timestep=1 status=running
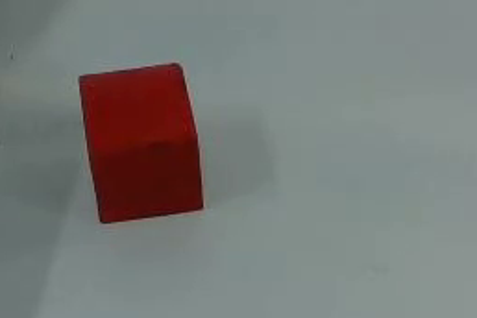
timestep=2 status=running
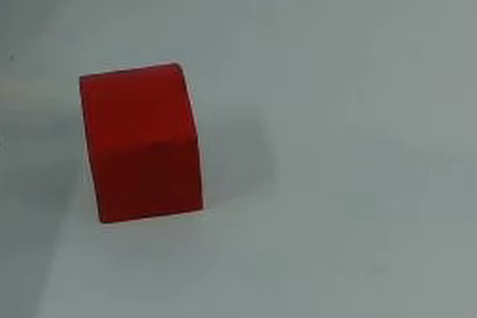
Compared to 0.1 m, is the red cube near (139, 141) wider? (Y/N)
N
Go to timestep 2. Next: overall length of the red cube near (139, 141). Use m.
0.067
